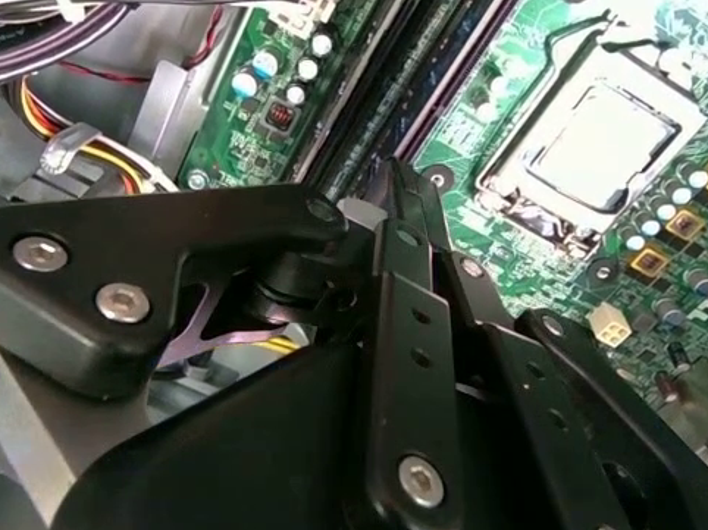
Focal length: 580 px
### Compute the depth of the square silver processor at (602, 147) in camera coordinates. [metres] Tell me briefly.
From the viewpoint of this photo, the square silver processor at (602, 147) is 0.190 metres away.

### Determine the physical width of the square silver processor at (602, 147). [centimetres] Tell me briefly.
To fit around the square silver processor at (602, 147), the fingers should spread 3.7 centimetres.

